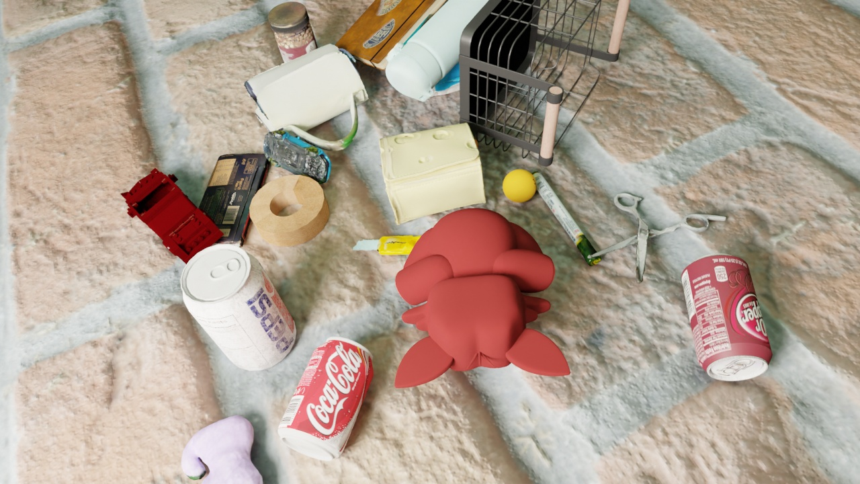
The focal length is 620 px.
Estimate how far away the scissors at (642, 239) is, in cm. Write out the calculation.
Opposite edges: (615, 195), (723, 221)
True size across the line of sight ≈ 12.4 cm
Size in the image = sqrt((723 - 615)^2 + (221 - 195)^2) = 111 px
Depth = focal length * true size / size in the image = 620 * 12.4 / 111 = 69.3 cm
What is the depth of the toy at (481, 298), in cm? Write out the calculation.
Opposite edges: (481, 208), (481, 367)
True size across the line of sight ≈ 15.7 cm
Size in the image = 367 - 208 = 159 px
Depth = focal length * true size / size in the image = 620 * 15.7 / 159 = 61.2 cm
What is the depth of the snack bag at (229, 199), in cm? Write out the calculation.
Opposite edges: (250, 153), (220, 242)
True size across the line of sight ≈ 12.1 cm
Size in the image = sqrt((250 - 220)^2 + (242 - 153)^2) = 94 px
Depth = focal length * true size / size in the image = 620 * 12.1 / 94 = 79.8 cm
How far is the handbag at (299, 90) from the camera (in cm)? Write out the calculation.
Opposite edges: (260, 121), (360, 78)
True size across the line of sight ≈ 15.1 cm
Size in the image = sqrt((360 - 260)^2 + (121 - 78)^2) = 109 px
Depth = focal length * true size / size in the image = 620 * 15.1 / 109 = 85.9 cm
